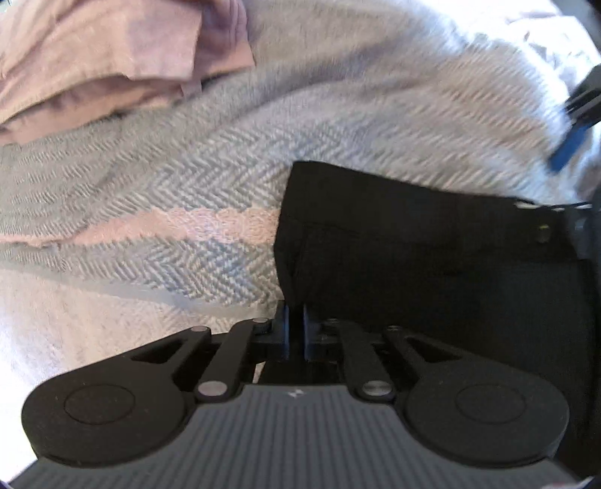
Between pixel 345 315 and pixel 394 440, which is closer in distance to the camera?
pixel 394 440

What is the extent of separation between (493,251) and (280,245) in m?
0.124

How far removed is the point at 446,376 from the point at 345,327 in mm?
44

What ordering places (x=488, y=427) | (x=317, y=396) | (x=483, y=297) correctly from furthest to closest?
(x=483, y=297)
(x=317, y=396)
(x=488, y=427)

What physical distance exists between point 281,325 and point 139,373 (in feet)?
0.192

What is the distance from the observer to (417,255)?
0.460ft

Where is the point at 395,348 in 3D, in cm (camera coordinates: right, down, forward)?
(3.1, 3.2, 7.9)

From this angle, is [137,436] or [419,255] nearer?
[137,436]

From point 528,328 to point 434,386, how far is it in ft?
0.388

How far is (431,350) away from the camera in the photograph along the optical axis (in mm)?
78

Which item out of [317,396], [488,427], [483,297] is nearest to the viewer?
[488,427]

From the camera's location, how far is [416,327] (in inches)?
5.24

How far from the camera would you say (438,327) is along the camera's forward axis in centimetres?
13.1

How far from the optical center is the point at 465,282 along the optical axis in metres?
0.133

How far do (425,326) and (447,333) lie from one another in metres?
0.014

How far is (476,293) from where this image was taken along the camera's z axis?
0.426ft

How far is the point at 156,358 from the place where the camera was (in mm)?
79

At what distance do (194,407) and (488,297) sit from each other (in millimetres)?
151

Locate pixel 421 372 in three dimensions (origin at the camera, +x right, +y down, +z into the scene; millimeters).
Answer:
(34, 34, 64)

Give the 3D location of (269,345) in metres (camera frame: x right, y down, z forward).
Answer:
(-0.009, 0.035, 0.094)

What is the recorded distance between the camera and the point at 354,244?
14.4 cm

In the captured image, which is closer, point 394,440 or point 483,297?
point 394,440

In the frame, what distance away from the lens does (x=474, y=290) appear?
13.1cm
